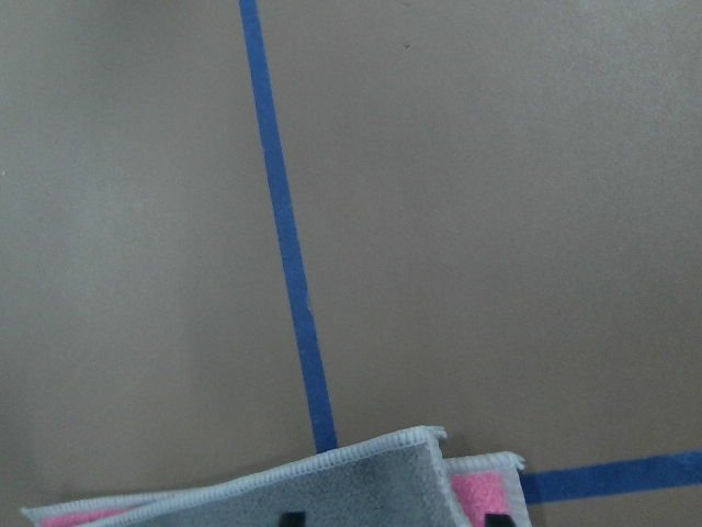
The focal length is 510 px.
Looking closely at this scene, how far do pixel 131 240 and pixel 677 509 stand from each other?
264mm

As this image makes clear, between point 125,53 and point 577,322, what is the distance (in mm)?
283

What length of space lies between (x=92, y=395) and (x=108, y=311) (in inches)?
1.73

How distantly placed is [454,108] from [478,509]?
0.16 meters

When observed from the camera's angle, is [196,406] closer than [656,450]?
No

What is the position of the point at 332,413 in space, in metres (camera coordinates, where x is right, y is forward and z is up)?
(-0.008, 0.212, -0.063)

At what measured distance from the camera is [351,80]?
0.24 m

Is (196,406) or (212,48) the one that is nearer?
(196,406)

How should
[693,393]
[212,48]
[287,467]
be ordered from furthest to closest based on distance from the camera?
[212,48] > [287,467] > [693,393]

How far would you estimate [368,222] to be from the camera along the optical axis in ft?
0.72

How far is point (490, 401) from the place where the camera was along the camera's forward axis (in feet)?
0.62

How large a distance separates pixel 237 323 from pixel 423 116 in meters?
0.13

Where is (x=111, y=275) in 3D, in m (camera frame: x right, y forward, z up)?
(-0.129, 0.271, -0.007)

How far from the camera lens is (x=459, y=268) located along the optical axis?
7.96 inches

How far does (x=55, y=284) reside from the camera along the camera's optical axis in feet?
0.94

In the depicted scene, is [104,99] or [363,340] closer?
[363,340]

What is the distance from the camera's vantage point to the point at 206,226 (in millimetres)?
253

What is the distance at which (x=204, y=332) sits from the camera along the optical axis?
24.2 cm

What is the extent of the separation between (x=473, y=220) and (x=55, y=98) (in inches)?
10.72

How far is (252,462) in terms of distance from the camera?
22.1 centimetres

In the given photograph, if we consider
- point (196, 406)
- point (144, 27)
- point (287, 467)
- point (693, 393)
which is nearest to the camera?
point (693, 393)

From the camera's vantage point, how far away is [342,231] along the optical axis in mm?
224

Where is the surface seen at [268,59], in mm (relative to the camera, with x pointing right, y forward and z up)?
(-42, 257, 102)
